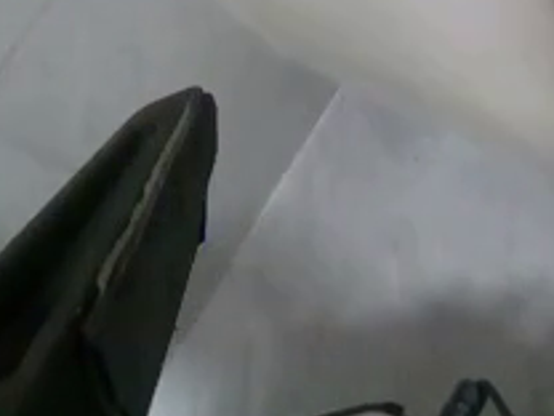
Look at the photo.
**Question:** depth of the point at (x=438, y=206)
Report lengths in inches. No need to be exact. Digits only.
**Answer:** 37

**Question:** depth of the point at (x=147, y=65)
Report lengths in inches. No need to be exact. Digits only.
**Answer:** 32

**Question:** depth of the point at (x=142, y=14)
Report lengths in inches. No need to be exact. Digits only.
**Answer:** 31

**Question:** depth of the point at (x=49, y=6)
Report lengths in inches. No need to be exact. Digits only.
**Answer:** 28

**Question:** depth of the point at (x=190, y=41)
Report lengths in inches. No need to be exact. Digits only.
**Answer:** 32

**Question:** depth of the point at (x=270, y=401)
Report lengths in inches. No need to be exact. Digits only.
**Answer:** 40

